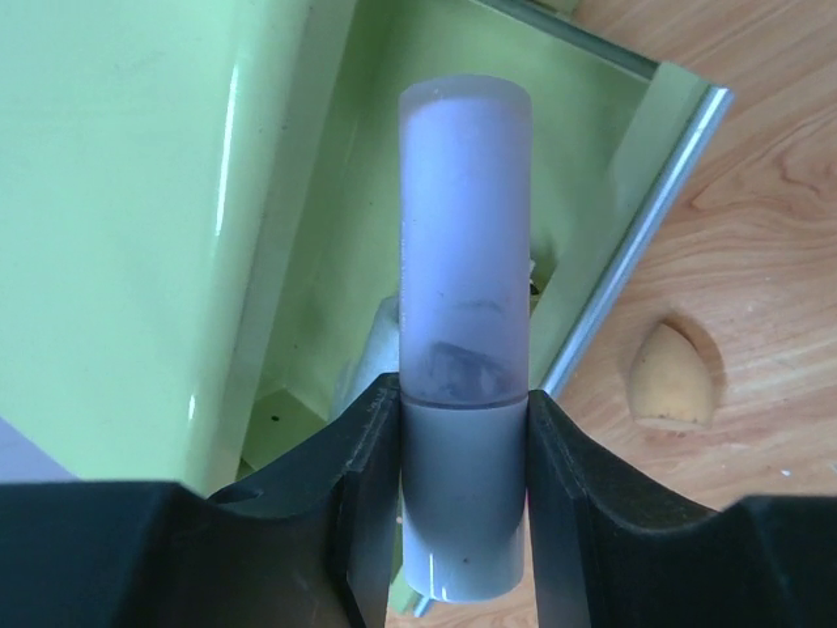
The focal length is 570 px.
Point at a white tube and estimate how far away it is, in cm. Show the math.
Pixel: (463, 236)
Edges: (399, 338), (529, 338)
Span in pixels = 529 - 399 = 130 px
Real span: about 2.9 cm
Depth = focal length * real span / span in pixels = 570 * 2.9 / 130 = 12.7 cm
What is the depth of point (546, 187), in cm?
22.8
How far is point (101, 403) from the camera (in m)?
0.237
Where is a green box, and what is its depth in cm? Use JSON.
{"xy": [76, 236], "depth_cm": 20.7}
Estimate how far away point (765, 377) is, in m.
0.269
